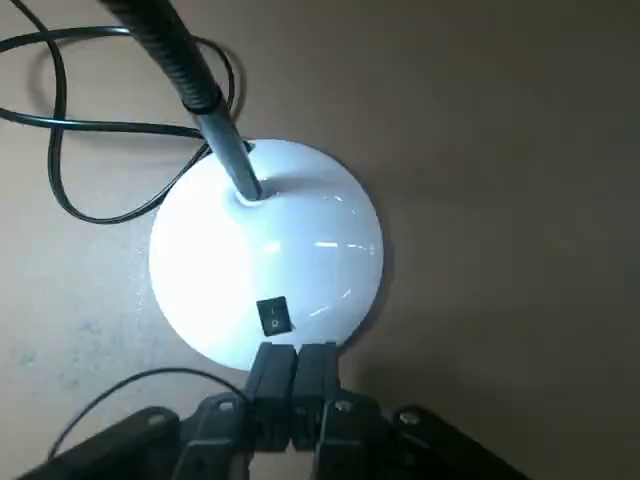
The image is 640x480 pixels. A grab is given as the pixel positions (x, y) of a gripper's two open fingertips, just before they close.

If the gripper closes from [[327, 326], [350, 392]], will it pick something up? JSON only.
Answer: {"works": false, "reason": "misses"}

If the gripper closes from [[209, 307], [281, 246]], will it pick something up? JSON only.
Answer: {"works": false, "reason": "misses"}

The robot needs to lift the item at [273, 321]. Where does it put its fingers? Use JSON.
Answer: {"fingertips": [[241, 318], [309, 310]]}

